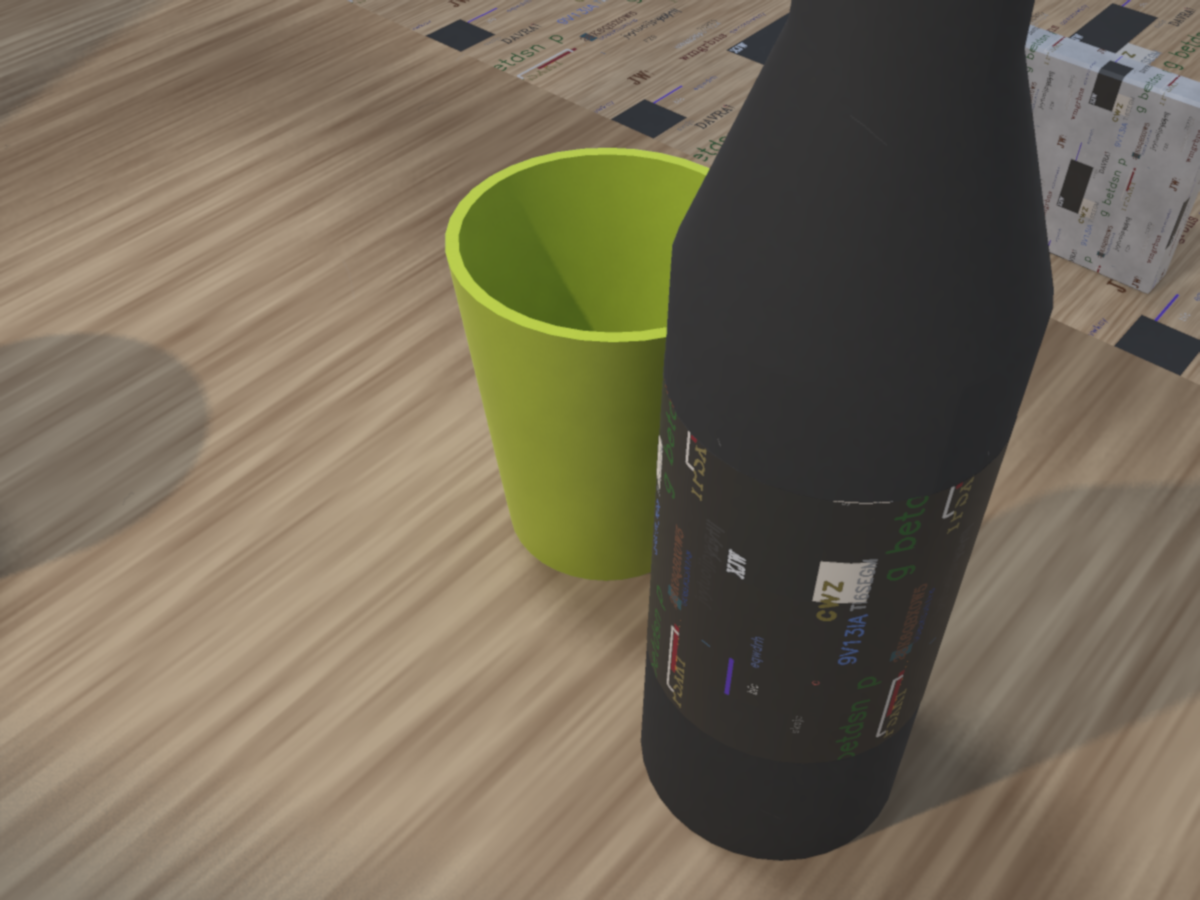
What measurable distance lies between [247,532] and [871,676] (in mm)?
184

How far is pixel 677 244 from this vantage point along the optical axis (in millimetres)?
199

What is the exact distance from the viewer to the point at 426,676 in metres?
0.309

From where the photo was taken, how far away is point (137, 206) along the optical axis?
451 millimetres

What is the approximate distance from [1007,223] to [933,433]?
32mm

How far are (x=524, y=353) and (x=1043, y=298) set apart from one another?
116mm

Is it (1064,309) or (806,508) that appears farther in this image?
(1064,309)

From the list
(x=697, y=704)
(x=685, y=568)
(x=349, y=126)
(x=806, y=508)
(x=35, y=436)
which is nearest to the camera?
(x=806, y=508)

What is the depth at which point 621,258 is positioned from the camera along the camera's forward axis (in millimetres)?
327

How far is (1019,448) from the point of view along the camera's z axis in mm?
368

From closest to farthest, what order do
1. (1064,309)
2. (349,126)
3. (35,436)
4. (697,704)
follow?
(697,704) < (35,436) < (349,126) < (1064,309)

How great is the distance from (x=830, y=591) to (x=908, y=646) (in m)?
0.027

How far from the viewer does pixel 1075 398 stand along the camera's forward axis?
384mm

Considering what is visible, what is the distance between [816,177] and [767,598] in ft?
0.253

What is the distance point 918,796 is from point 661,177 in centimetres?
15.9

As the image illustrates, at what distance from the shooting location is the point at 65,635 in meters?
0.316

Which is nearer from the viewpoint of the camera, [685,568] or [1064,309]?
[685,568]

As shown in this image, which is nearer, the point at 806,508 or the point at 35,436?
the point at 806,508

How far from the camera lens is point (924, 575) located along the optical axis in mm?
212

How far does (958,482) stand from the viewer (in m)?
0.197

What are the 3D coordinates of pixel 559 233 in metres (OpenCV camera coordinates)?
(-0.010, -0.055, 0.320)

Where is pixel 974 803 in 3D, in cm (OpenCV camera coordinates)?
(8.5, 8.0, 28.6)

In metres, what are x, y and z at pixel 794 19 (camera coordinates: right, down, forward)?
(0.026, -0.058, 0.168)
